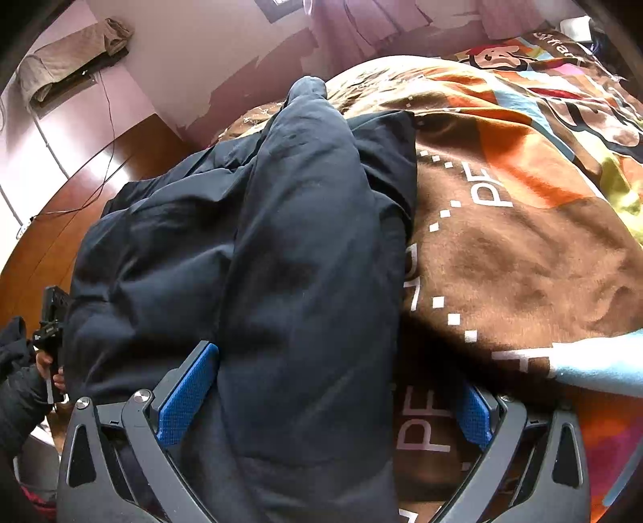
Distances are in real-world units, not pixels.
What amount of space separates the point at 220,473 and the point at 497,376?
107mm

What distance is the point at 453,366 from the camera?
77 millimetres

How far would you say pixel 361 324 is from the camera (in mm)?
76

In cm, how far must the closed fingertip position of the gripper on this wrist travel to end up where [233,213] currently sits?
8.7

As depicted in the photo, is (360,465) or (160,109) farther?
(160,109)

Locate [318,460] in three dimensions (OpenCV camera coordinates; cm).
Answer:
(-0.1, 5.8, 6.0)

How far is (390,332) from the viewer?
0.081 metres

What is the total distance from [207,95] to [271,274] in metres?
1.483

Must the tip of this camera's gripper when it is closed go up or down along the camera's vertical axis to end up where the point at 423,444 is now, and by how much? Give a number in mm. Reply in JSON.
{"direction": "down", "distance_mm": 32}

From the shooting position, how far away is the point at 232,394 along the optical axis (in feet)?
0.261

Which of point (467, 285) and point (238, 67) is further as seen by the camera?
point (238, 67)

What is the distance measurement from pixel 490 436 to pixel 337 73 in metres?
1.191

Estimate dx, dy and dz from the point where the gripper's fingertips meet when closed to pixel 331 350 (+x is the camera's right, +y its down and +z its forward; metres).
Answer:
(0.002, -0.013, -0.057)

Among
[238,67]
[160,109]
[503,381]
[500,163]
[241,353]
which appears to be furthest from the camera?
[160,109]

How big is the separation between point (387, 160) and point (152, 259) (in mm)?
142

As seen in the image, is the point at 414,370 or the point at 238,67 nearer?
the point at 414,370

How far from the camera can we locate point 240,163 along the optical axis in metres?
0.158

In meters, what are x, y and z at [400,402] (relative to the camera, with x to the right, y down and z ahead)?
(0.032, 0.053, 0.088)

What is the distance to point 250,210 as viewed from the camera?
0.098 meters

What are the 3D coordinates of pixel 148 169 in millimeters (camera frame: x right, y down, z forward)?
(-932, -543, 995)

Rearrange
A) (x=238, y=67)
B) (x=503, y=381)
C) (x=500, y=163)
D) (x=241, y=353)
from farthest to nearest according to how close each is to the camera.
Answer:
(x=238, y=67)
(x=500, y=163)
(x=241, y=353)
(x=503, y=381)

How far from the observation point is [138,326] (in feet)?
0.349

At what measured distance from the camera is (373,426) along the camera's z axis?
69 millimetres

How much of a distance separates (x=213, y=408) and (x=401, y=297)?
91 mm

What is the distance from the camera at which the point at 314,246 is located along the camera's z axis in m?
0.081

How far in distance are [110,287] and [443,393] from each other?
0.671 feet

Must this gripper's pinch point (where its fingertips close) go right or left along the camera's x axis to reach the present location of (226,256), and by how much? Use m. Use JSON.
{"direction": "left", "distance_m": 0.049}
